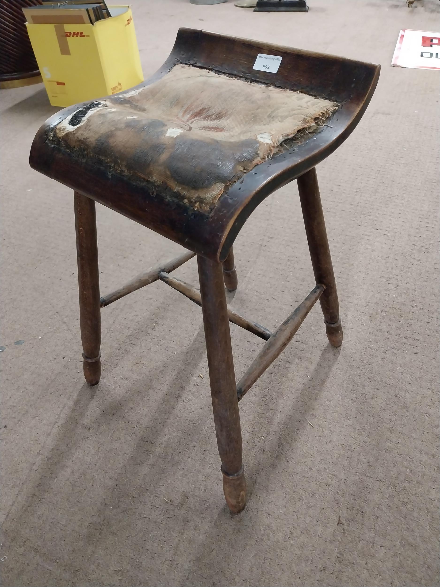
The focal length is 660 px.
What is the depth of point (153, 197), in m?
0.757
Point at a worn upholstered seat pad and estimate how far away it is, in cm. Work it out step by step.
Pixel: (190, 130)
Opposite edges: (54, 137), (335, 107)
Size in pixels = √((335 − 54)² + (137 − 107)²) = 283 px
Real size ≈ 35.0 cm
Distance = focal length × real size ÷ size in pixels = 660 × 35.0 ÷ 283 = 81.6 cm
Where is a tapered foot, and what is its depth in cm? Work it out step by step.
Pixel: (235, 491)
Opposite edges: (236, 513), (242, 465)
Size in pixels = √((242 − 236)² + (513 − 465)²) = 48 px
Real size ≈ 6.9 cm
Distance = focal length × real size ÷ size in pixels = 660 × 6.9 ÷ 48 = 94.9 cm
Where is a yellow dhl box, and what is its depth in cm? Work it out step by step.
Pixel: (87, 57)
Opposite edges: (39, 66), (137, 49)
Size in pixels = √((137 − 39)² + (66 − 49)²) = 99 px
Real size ≈ 30.4 cm
Distance = focal length × real size ÷ size in pixels = 660 × 30.4 ÷ 99 = 202.7 cm
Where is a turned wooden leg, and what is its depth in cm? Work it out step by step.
Pixel: (222, 381)
Opposite edges: (208, 260), (237, 512)
Size in pixels = √((237 − 208)² + (512 − 260)²) = 254 px
Real size ≈ 32.9 cm
Distance = focal length × real size ÷ size in pixels = 660 × 32.9 ÷ 254 = 85.5 cm
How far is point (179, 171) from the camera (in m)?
0.746
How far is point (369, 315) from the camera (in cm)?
127.9
